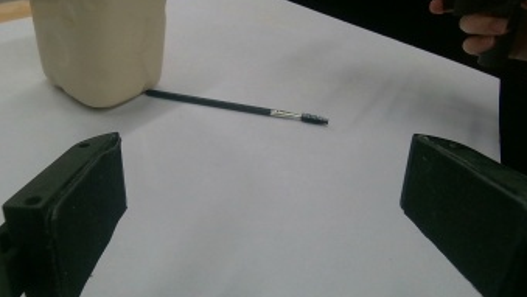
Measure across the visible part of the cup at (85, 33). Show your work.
True size ≈ 9.6 cm
Endpoints: (36, 33), (164, 33)
Size in pixels = 164 - 36 = 128 px
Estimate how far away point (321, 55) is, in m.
0.449
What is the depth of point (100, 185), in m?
0.082
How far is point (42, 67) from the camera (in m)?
0.282
